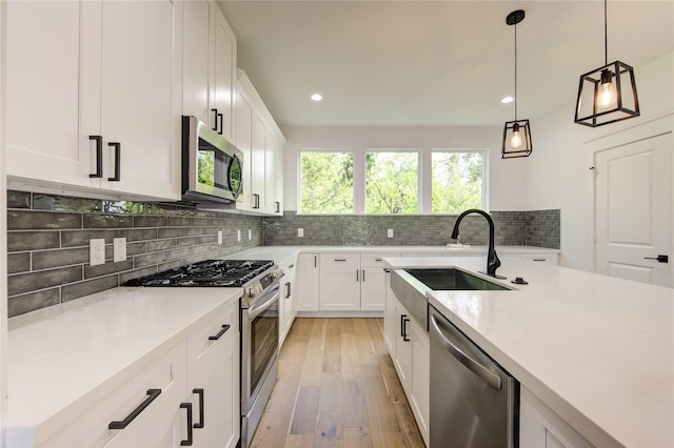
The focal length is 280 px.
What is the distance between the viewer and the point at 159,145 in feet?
3.88

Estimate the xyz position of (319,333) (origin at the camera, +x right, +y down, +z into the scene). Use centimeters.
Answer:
(-19, 120, 300)

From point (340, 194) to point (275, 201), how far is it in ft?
3.48

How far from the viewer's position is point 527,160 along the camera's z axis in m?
3.99

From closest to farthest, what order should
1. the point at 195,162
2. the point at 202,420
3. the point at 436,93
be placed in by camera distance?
the point at 202,420, the point at 195,162, the point at 436,93

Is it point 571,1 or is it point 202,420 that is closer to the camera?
point 202,420

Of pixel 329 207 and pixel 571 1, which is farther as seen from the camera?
pixel 329 207

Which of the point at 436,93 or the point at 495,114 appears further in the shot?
the point at 495,114

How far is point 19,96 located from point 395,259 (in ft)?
7.00

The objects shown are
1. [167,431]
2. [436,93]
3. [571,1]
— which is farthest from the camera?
[436,93]

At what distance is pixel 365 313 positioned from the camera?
351cm

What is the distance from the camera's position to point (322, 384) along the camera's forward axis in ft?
6.78

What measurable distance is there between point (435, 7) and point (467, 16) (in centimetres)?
26

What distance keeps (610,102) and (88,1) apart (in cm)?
217

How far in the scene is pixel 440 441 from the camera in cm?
112

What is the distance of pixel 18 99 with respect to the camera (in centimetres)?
64

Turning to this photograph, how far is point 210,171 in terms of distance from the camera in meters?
1.52

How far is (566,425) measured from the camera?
0.53m

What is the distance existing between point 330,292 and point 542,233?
9.81 feet

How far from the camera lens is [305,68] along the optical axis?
2494 mm

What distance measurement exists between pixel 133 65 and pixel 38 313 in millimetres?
923

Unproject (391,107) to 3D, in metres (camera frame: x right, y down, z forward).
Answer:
(0.65, -1.40, 3.32)

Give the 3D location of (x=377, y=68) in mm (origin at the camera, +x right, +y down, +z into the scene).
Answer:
(365, -1397, 2482)
